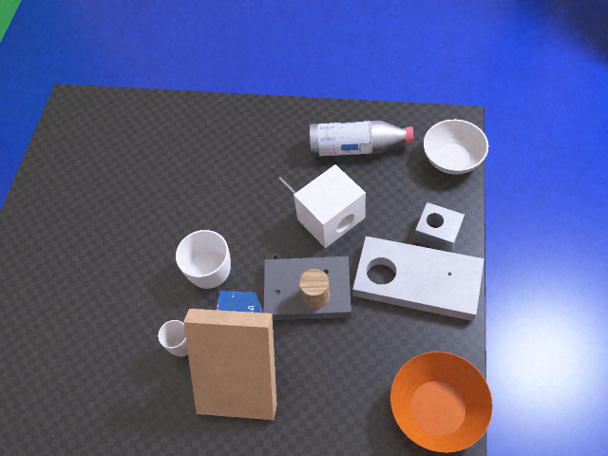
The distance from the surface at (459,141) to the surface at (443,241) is 23.3 cm.
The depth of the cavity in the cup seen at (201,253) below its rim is 5.9 cm.
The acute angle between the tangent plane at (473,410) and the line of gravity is 38°.
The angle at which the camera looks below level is 60°.
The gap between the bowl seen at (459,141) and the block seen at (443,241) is 7.6 cm.
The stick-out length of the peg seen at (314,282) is 5.2 cm.
